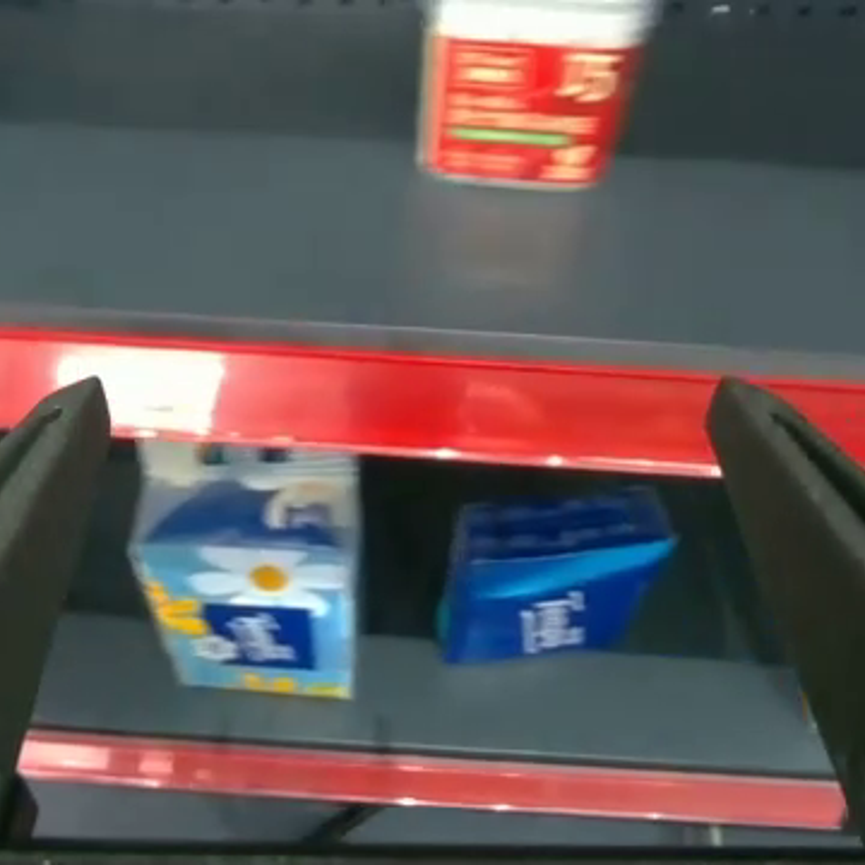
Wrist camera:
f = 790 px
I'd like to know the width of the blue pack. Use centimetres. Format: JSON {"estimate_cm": 16.0}
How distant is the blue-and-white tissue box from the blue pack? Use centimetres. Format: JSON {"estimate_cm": 21.3}
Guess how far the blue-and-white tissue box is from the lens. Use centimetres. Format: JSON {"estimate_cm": 51.3}
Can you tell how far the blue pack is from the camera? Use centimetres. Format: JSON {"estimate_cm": 56.7}
